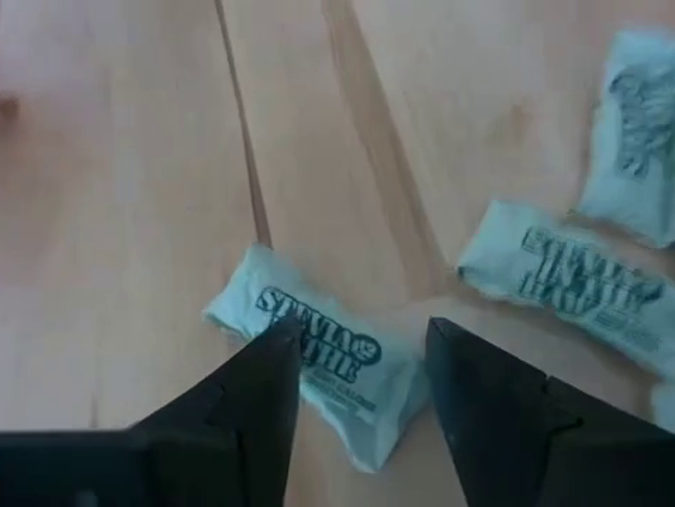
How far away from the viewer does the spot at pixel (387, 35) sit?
0.149m
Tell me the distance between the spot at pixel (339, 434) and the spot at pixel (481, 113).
0.098m
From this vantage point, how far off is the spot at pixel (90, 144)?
0.147m
